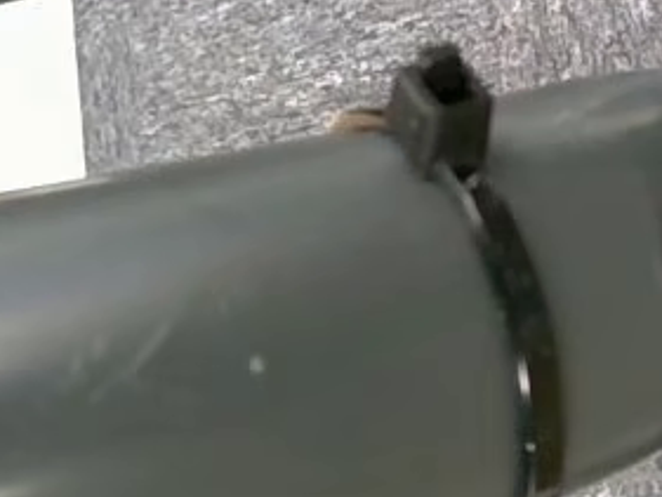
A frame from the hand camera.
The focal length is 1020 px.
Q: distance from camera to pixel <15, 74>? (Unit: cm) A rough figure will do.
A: 133
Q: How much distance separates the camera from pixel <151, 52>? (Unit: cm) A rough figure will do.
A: 121
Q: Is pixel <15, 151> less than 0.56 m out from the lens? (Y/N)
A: N
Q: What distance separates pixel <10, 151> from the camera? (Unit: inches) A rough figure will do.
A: 51
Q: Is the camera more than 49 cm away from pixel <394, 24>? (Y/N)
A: Y
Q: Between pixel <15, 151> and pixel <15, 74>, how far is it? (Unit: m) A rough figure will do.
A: 0.10
